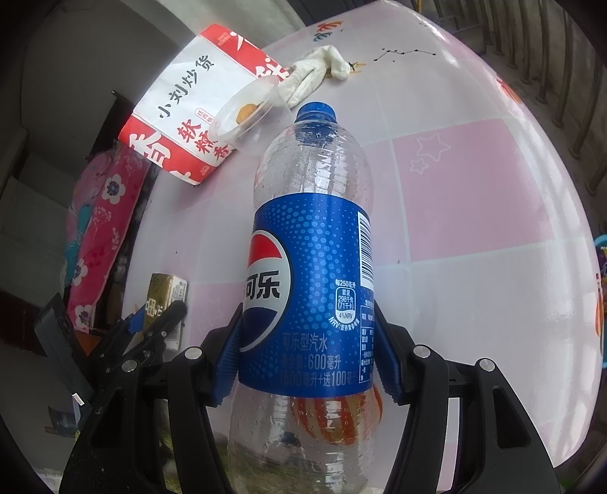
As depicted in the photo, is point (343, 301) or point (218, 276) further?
point (218, 276)

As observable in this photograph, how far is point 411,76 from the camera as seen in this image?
0.543 feet

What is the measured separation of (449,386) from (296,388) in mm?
56

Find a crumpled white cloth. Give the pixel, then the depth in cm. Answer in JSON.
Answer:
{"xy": [315, 72], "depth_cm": 20.4}

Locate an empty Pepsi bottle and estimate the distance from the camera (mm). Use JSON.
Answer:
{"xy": [309, 266], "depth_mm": 89}

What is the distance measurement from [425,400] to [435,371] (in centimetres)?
1.4

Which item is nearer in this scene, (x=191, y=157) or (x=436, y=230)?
(x=436, y=230)

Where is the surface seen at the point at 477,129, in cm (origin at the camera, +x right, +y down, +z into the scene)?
(13.0, -9.3, 12.3)

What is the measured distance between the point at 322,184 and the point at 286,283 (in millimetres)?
48

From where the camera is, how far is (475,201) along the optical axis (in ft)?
0.382

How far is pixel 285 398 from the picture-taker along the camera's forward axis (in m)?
0.074

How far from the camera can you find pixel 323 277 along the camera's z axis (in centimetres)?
8.8

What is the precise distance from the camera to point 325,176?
10.5 centimetres

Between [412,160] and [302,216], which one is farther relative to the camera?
[412,160]

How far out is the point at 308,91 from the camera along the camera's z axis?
21.5cm

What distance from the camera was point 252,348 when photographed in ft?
0.281

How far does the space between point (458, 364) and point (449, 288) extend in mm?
56

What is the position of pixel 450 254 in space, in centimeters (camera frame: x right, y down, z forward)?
(8.5, 0.1, 12.1)

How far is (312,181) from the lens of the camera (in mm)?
103
